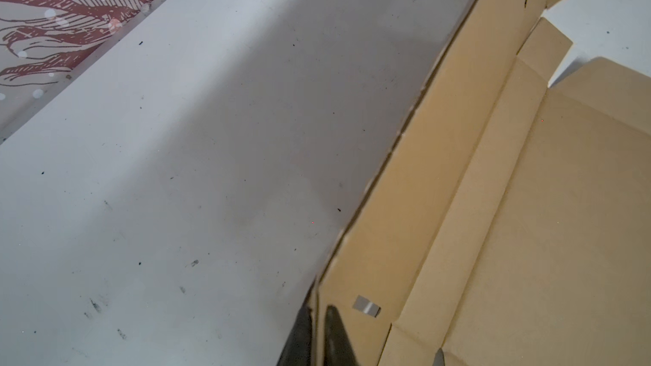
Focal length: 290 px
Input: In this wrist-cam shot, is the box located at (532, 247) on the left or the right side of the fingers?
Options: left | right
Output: right
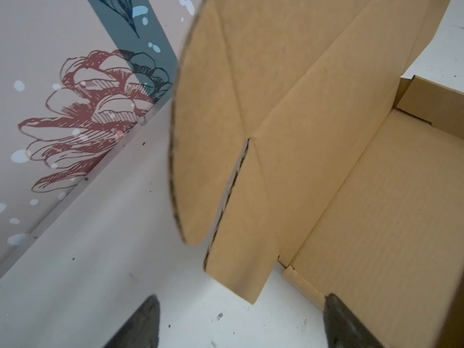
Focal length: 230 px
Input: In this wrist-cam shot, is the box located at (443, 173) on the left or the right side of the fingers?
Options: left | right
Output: right
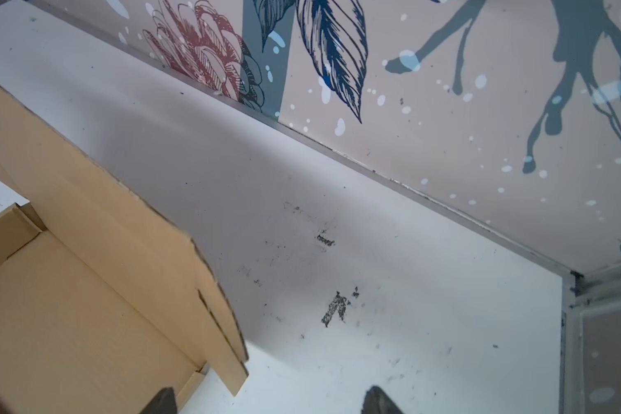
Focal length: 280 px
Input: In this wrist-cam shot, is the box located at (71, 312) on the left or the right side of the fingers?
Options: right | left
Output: left
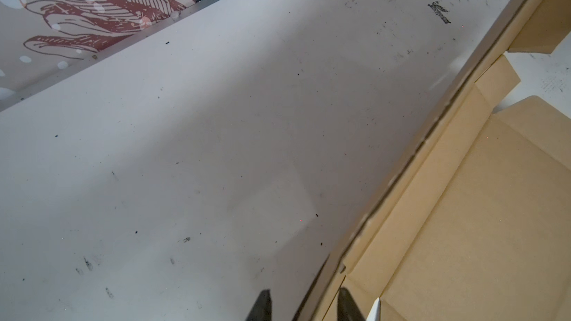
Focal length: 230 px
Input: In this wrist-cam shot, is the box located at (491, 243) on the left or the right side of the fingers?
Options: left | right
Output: right
